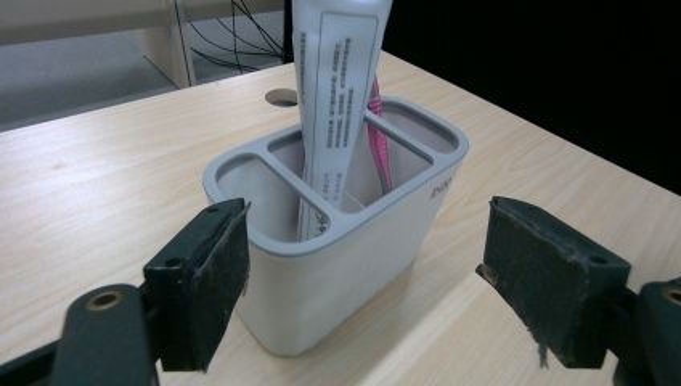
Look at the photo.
| depth of the tube located at (x=338, y=105) | 6.5in. |
| the holder located at (x=346, y=242) distance to camera | 6.0in. |
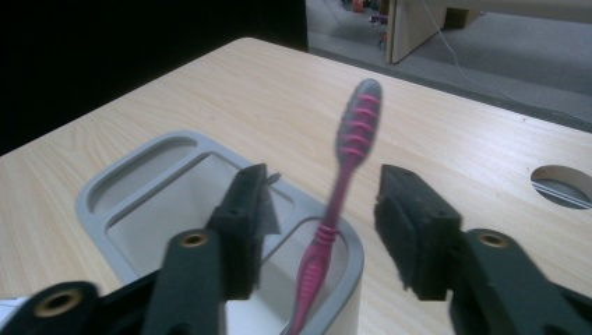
| depth of pixel (x=186, y=250) | 2.6in. |
| the grey holder located at (x=105, y=203) distance to camera | 6.5in. |
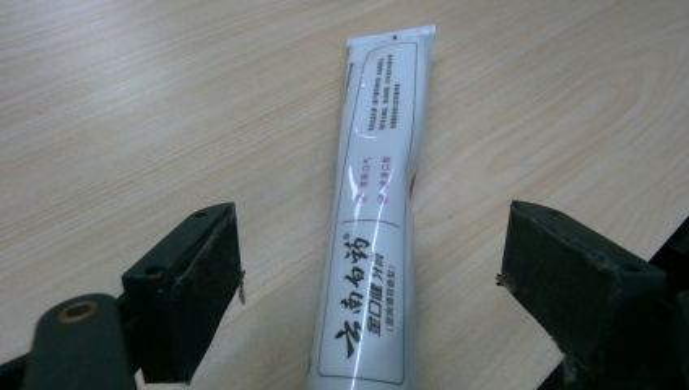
| depth of pixel (x=164, y=130) | 6.2in. |
| pixel (x=428, y=260) distance to camera | 5.2in. |
